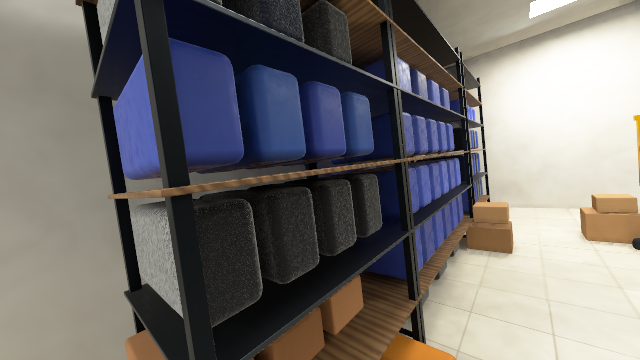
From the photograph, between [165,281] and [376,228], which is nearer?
[165,281]

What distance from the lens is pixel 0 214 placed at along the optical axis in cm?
107.8

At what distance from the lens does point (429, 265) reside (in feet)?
6.264

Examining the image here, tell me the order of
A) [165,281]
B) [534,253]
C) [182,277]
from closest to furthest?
[182,277] → [165,281] → [534,253]

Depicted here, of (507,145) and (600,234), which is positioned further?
(507,145)

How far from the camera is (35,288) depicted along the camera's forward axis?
1.142 m

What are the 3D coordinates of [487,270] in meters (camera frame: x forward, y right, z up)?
(2.389, 1.732, -0.936)

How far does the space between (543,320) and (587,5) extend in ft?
15.352

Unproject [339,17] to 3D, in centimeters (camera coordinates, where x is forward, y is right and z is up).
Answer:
(116.1, 9.8, 81.7)

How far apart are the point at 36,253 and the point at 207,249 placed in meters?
1.245

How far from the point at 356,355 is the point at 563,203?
5.284 metres

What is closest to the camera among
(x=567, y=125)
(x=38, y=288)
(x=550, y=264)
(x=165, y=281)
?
(x=165, y=281)

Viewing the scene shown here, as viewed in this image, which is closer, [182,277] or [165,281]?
[182,277]

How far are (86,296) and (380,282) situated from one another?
5.916 feet

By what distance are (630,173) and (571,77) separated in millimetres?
1791

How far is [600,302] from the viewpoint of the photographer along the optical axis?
5.704 ft

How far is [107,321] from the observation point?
1325 millimetres

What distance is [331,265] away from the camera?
1.073 metres

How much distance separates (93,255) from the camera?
4.260 ft

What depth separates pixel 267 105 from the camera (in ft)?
2.596

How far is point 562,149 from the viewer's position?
4.133 meters

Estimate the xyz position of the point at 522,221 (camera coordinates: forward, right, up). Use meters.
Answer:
(3.769, 3.304, -0.677)

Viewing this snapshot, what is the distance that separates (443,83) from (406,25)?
3.294 ft
